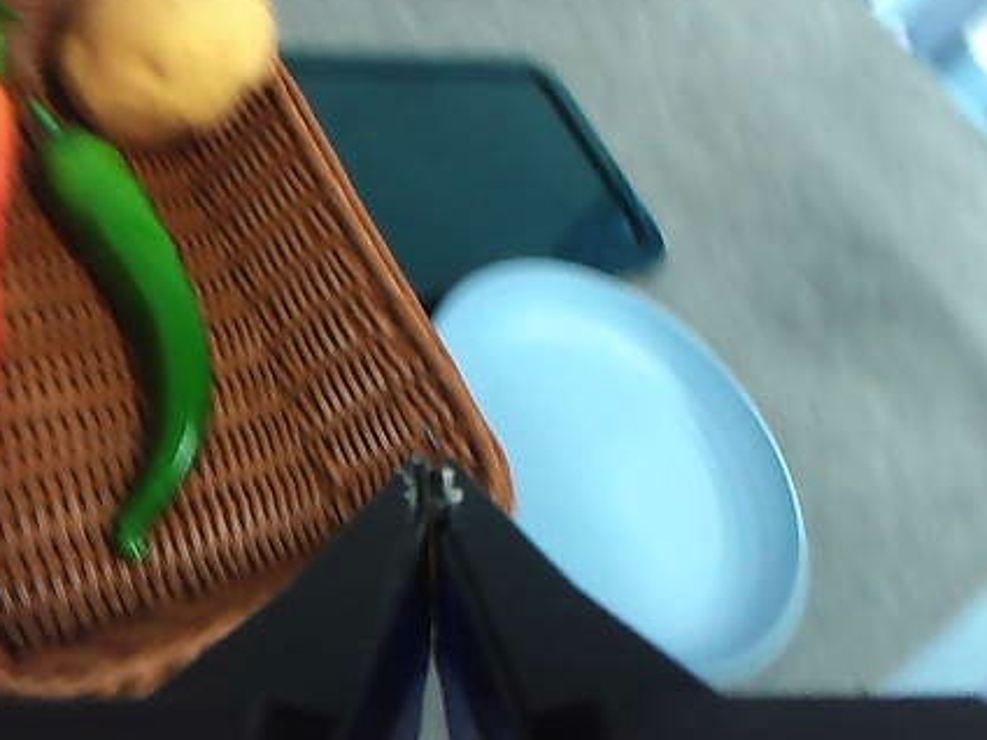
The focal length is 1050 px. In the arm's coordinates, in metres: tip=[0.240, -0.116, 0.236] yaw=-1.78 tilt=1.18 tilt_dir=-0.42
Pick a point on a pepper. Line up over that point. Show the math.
Pepper: pixel (145, 317)
Spot straight below the gripper: below the image
Error right in the image ≈ -0.020 m
Error up in the image ≈ 0.174 m
Image right, in the arm's axes = (cos(yaw), sin(yaw)) = (cos(-1.78), sin(-1.78)) = (-0.208, -0.978)
Image up, in the arm's axes = (-sin(yaw), cos(yaw)) = (0.978, -0.208)
Move = error right × image right + error up × image up = -0.020 × (-0.208, -0.978) + 0.174 × (0.978, -0.208) = (0.174, -0.017) m
Target = tip + move = (0.240, -0.116) + (0.174, -0.017) = (0.414, -0.133) m
Length of the move = √(0.174² + (-0.017)²) = 0.175 m
Already lined up (within 0.02 m)? 0.175 ≥ 0.02, so no
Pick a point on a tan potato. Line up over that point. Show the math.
Tan potato: pixel (164, 40)
Spot straight below the gripper: below the image
Error right in the image ≈ -0.042 m
Error up in the image ≈ 0.263 m
Image right, in the arm's axes = (cos(yaw), sin(yaw)) = (cos(-1.78), sin(-1.78)) = (-0.208, -0.978)
Image up, in the arm's axes = (-sin(yaw), cos(yaw)) = (0.978, -0.208)
Move = error right × image right + error up × image up = -0.042 × (-0.208, -0.978) + 0.263 × (0.978, -0.208) = (0.266, -0.014) m
Target = tip + move = (0.240, -0.116) + (0.266, -0.014) = (0.506, -0.130) m
Length of the move = √(0.266² + (-0.014)²) = 0.266 m
Already lined up (within 0.02 m)? 0.266 ≥ 0.02, so no
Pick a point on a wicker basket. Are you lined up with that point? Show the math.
Wicker basket: pixel (310, 294)
Spot straight below the gripper: below the image
Error right in the image ≈ 0.038 m
Error up in the image ≈ 0.205 m
Image right, in the arm's axes = (cos(yaw), sin(yaw)) = (cos(-1.78), sin(-1.78)) = (-0.208, -0.978)
Image up, in the arm's axes = (-sin(yaw), cos(yaw)) = (0.978, -0.208)
Move = error right × image right + error up × image up = 0.038 × (-0.208, -0.978) + 0.205 × (0.978, -0.208) = (0.193, -0.080) m
Target = tip + move = (0.240, -0.116) + (0.193, -0.080) = (0.433, -0.196) m
Length of the move = √(0.193² + (-0.080)²) = 0.209 m
Lined up (within 0.02 m)? 0.209 ≥ 0.02, so no
